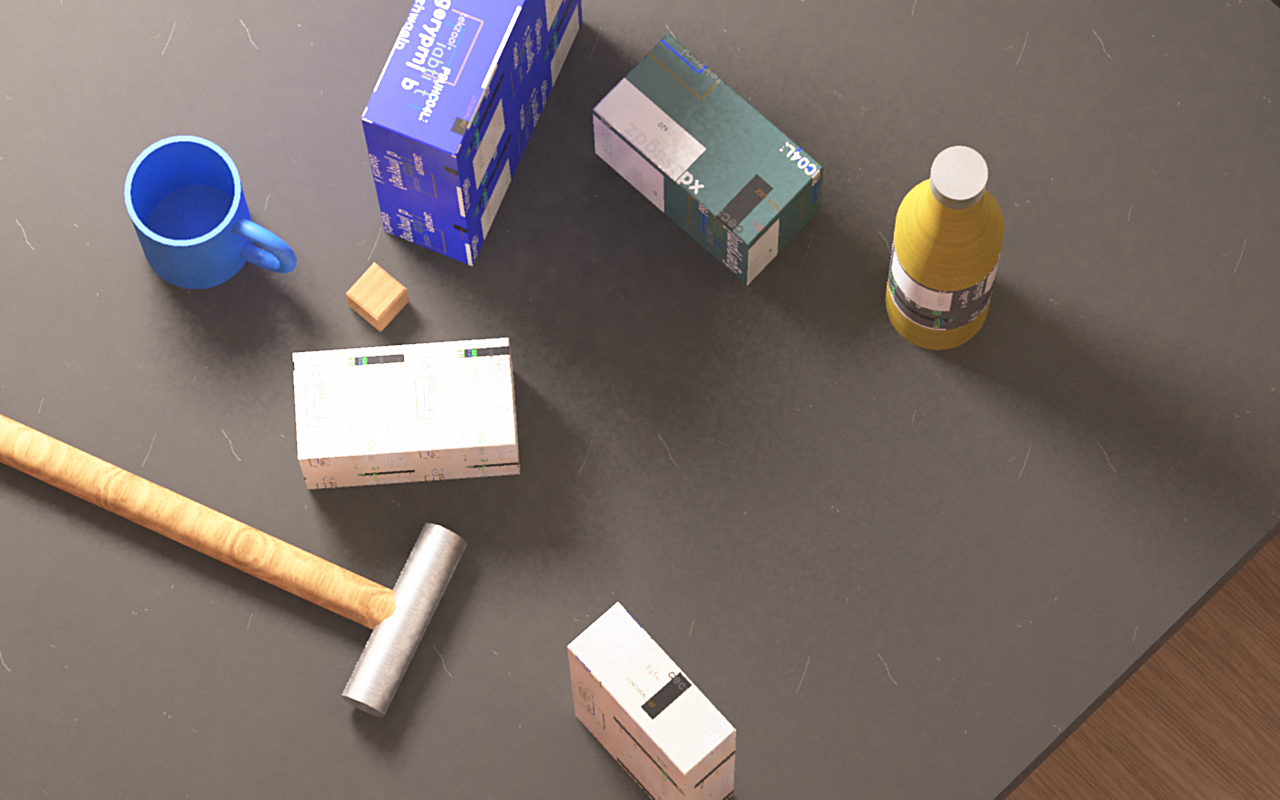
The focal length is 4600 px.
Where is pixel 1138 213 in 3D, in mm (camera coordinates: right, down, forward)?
(291, -109, 2682)

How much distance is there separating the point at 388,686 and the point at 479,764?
0.068 metres

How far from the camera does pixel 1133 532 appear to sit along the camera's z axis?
2.630 m

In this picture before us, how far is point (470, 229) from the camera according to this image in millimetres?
2622

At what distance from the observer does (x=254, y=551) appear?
260.6 centimetres

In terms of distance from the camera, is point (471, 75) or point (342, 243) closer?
point (471, 75)

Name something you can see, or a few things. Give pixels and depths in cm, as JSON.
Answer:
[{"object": "box", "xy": [707, 158], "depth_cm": 261.2}, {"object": "hammer", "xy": [263, 556], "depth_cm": 260.6}]

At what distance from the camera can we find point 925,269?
252.7cm

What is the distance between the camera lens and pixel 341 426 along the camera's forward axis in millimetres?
2585

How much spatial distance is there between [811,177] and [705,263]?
10.2 centimetres

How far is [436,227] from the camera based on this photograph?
2.632m

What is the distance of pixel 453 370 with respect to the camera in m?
2.593

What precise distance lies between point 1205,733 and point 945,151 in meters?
1.174

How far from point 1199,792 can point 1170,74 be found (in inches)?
37.46

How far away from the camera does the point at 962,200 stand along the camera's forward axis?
2.445 m

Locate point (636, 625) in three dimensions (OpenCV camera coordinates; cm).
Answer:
(-0.2, 11.9, 243.8)
